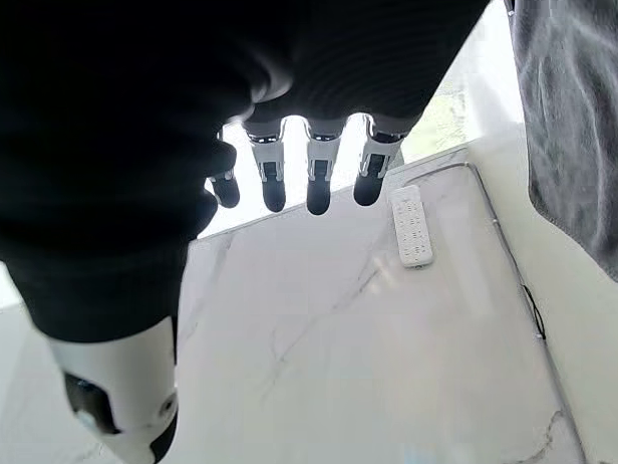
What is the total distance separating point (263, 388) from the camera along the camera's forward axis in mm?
766

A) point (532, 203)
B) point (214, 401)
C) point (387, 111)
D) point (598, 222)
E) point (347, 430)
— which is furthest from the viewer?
point (214, 401)

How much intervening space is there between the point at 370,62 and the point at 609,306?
1.280 ft

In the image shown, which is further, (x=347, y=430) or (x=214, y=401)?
(x=214, y=401)

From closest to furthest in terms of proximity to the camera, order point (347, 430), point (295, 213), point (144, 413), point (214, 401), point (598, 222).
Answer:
point (144, 413) < point (598, 222) < point (347, 430) < point (214, 401) < point (295, 213)

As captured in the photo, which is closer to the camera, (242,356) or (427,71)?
(427,71)

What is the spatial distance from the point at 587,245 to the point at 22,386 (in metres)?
1.584

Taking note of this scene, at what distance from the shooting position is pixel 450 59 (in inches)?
3.23

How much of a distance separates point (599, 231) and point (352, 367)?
53.9cm

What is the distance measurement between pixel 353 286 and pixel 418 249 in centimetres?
17.7

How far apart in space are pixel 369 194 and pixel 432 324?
1.938 feet

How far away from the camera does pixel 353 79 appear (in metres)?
0.079

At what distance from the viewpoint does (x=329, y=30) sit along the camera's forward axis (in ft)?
0.213

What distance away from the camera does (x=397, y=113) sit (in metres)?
0.092

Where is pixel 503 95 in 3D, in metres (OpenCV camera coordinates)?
(0.278, -0.194, 0.484)

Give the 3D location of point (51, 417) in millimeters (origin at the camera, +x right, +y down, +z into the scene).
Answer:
(-817, 588, 933)

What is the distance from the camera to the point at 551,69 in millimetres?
305

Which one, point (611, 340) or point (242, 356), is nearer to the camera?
point (611, 340)

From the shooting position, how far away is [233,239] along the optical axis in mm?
1016

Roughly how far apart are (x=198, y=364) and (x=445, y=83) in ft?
3.366

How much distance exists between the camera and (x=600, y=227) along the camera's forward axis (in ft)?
0.949

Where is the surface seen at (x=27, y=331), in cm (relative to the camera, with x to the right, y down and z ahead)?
(-112.2, 39.8, 118.8)

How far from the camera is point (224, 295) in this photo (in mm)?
932
